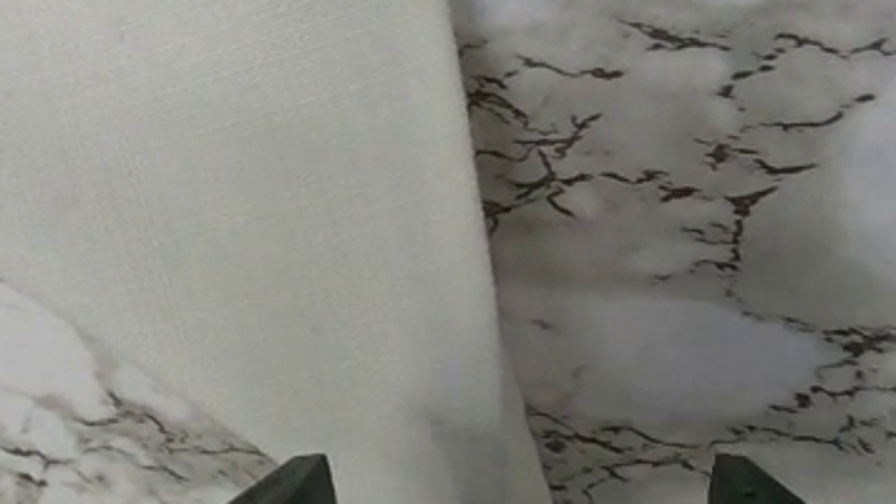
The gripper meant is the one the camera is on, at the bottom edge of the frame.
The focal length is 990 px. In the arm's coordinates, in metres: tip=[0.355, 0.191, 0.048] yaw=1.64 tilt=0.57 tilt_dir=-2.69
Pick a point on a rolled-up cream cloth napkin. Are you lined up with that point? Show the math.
Rolled-up cream cloth napkin: pixel (94, 3)
Spot straight below the gripper: (564, 404)
Error right in the image ≈ -0.080 m
Error up in the image ≈ 0.070 m
Image right, in the arm's axes = (cos(yaw), sin(yaw)) = (cos(1.64), sin(1.64)) = (-0.069, 0.998)
Image up, in the arm's axes = (-sin(yaw), cos(yaw)) = (-0.998, -0.069)
Move = error right × image right + error up × image up = -0.080 × (-0.069, 0.998) + 0.070 × (-0.998, -0.069) = (-0.064, -0.085) m
Target = tip + move = (0.355, 0.191) + (-0.064, -0.085) = (0.291, 0.106) m
Distance to move = √((-0.064)² + (-0.085)²) = 0.106 m
Lined up (within 0.02 m)? 0.106 ≥ 0.02, so no
